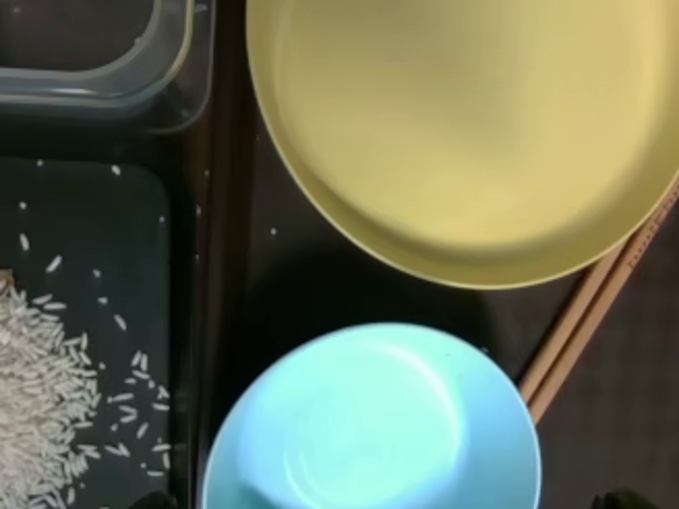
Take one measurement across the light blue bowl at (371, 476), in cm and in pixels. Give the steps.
Physical span ≈ 11.8 cm
Edges: (203, 490), (539, 490)
Span in the image = 539 - 203 = 336 px
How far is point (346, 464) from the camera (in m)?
0.273
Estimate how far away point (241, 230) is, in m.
0.253
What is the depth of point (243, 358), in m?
0.259
